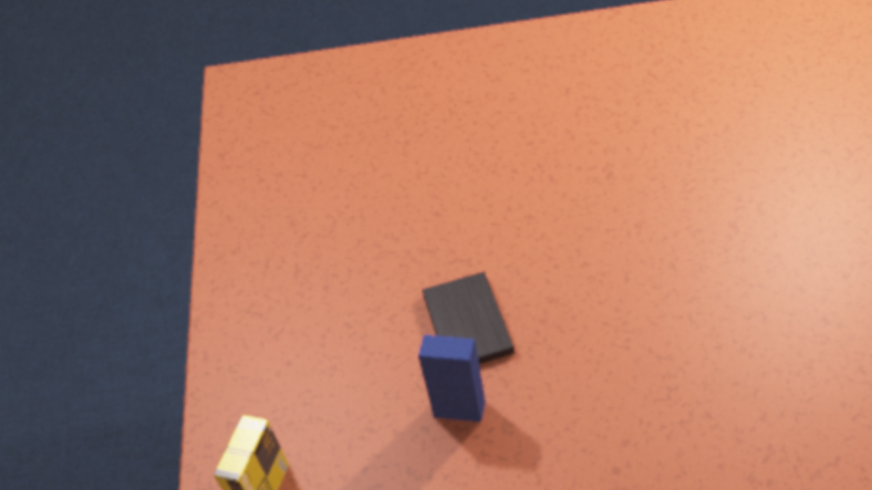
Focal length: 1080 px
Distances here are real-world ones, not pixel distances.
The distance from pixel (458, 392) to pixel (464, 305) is 4.3in.
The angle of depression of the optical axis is 48°.
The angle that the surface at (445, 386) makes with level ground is 90°.
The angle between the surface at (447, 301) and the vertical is 90°.
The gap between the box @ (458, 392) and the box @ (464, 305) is 0.9in.
